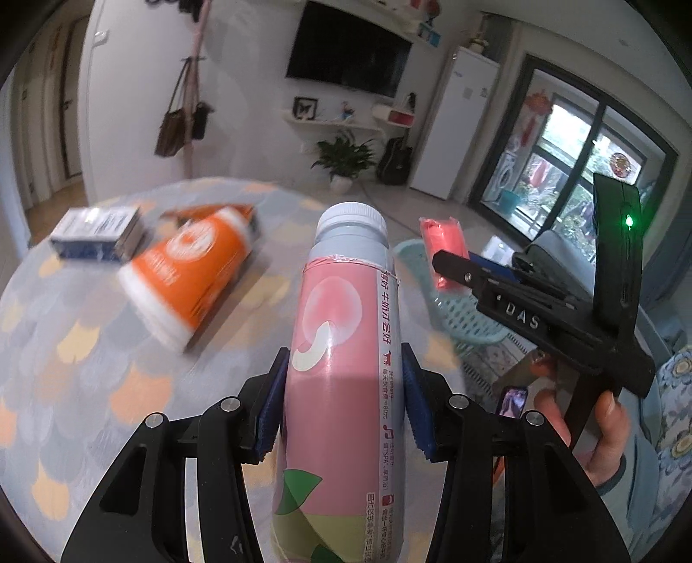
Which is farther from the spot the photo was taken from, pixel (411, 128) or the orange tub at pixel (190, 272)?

pixel (411, 128)

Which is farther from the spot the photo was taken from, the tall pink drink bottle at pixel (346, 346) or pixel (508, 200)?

pixel (508, 200)

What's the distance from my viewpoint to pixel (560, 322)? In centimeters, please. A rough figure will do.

about 10 cm

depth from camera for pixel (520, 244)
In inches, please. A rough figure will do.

about 103 in

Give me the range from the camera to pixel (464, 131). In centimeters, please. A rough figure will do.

about 213 cm

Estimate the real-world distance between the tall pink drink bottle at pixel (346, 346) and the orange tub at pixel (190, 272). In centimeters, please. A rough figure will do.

about 15 cm

